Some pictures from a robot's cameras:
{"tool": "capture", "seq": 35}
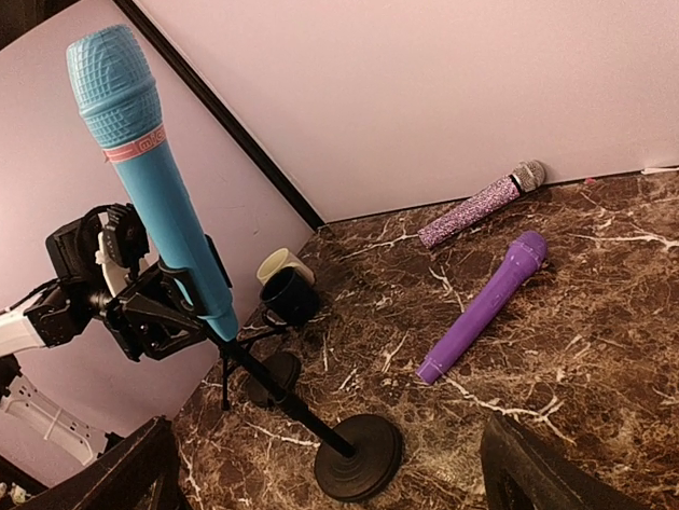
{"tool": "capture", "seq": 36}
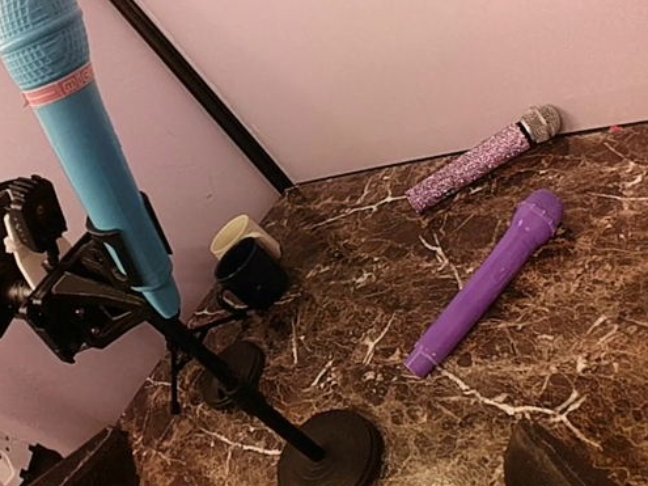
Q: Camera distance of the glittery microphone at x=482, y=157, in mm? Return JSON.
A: {"answer_mm": 562}
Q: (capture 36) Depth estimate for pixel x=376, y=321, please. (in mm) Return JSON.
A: {"answer_mm": 524}
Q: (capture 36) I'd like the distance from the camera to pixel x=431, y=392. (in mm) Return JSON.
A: {"answer_mm": 404}
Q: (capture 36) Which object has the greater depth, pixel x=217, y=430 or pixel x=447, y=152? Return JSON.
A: {"answer": "pixel x=447, y=152"}
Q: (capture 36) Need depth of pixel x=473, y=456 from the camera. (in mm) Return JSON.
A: {"answer_mm": 328}
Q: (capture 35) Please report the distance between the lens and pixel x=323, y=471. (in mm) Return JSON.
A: {"answer_mm": 391}
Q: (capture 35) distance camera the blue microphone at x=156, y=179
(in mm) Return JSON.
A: {"answer_mm": 187}
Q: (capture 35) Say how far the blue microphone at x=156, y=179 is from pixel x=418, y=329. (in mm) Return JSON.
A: {"answer_mm": 405}
